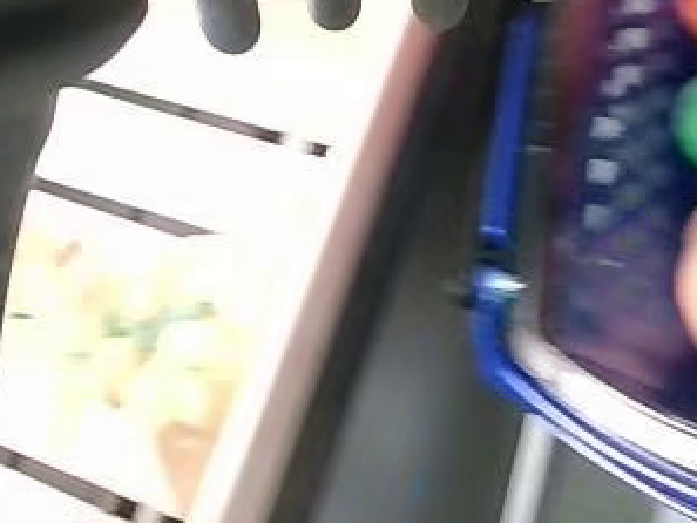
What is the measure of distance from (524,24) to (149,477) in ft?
0.987

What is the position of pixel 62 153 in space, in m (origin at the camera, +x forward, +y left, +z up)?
(0.467, 0.176, 0.067)

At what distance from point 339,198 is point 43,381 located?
0.733 feet

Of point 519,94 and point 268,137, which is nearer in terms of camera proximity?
point 519,94

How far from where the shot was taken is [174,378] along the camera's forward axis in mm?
392

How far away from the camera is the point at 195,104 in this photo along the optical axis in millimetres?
465

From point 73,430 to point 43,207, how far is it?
13.6 cm

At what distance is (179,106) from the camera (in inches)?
18.33

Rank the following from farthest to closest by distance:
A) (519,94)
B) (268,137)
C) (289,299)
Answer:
(268,137) > (519,94) > (289,299)

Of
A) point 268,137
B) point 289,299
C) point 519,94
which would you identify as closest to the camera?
point 289,299

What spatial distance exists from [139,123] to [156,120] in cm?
1.0

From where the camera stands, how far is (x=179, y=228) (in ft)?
1.428

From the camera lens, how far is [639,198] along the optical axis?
15.85 inches

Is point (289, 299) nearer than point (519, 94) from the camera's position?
Yes

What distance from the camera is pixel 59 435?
0.409 metres

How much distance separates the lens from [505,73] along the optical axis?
1.222 feet

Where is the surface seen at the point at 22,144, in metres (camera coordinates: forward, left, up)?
(0.063, 0.027, 0.010)

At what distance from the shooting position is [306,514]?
0.303 meters

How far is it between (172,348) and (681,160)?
0.317 metres

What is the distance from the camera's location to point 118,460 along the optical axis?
1.298ft

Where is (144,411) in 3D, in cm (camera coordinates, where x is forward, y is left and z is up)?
(39.5, 10.3, -7.6)

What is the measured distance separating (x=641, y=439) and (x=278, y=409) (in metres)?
0.130
